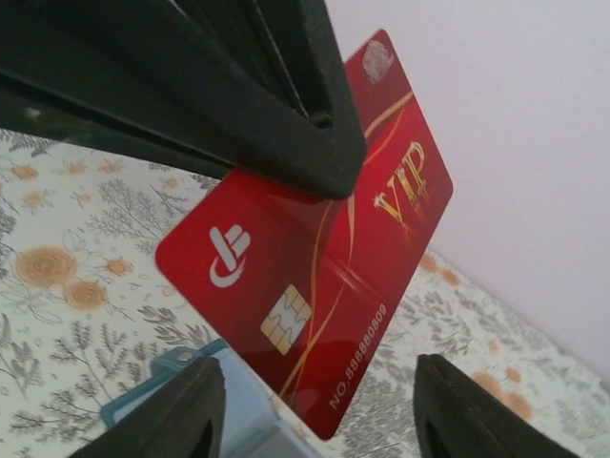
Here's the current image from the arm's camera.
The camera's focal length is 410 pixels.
Operator: Can you tell me which is farther away, the surface at <208, 164> or the surface at <431, 175>?
Robot: the surface at <431, 175>
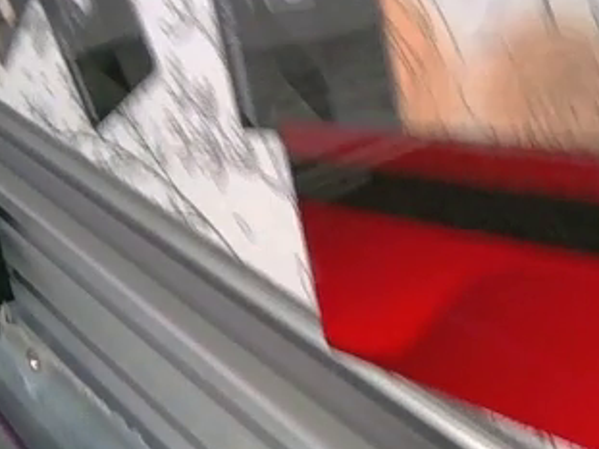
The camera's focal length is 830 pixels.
Operator: Can you tell me which is farther away, the surface at <374, 222> or the surface at <314, 309>?
Robot: the surface at <314, 309>
